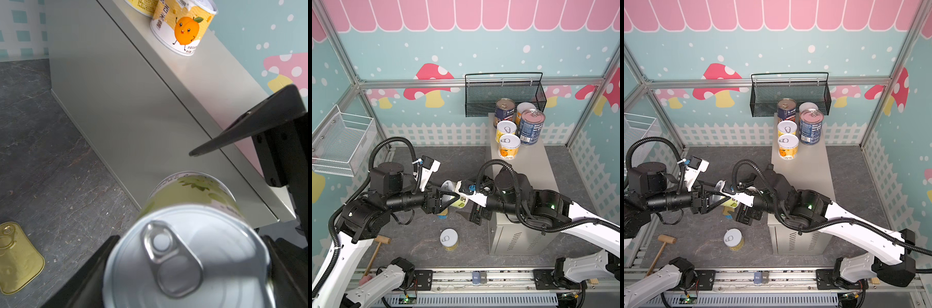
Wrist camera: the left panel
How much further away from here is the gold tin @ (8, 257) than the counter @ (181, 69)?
That's about 11.0 centimetres.

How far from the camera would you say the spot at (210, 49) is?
The spot at (210, 49) sits about 29.7 centimetres away.

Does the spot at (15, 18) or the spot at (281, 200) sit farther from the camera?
My answer is the spot at (15, 18).

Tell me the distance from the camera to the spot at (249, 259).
Its depth is about 6.7 centimetres.

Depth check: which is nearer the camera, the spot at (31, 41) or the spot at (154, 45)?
Looks like the spot at (154, 45).

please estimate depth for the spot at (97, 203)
It's roughly 45.8 centimetres from the lens.

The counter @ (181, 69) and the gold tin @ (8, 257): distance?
The distance is about 38.5 centimetres.

